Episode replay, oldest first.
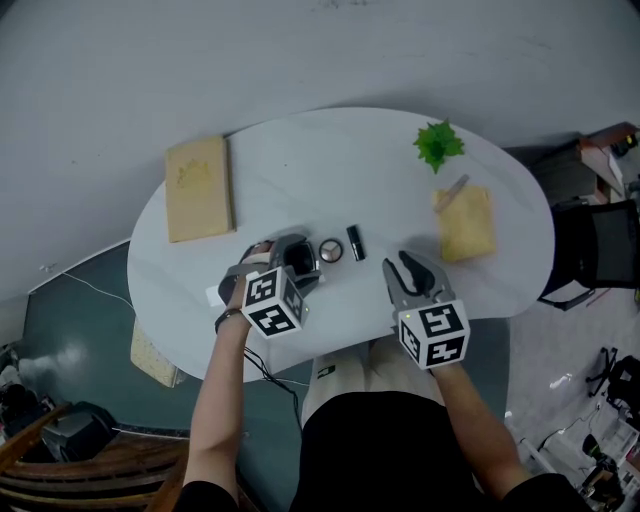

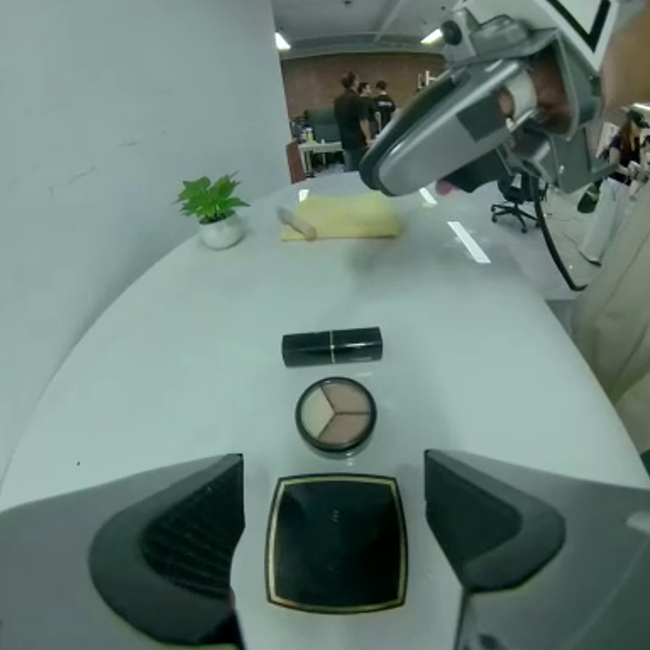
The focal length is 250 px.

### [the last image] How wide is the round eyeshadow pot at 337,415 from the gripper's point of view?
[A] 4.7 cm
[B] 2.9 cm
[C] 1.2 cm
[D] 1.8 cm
A

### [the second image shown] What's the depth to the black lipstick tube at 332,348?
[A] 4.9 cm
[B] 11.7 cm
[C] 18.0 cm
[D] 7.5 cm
C

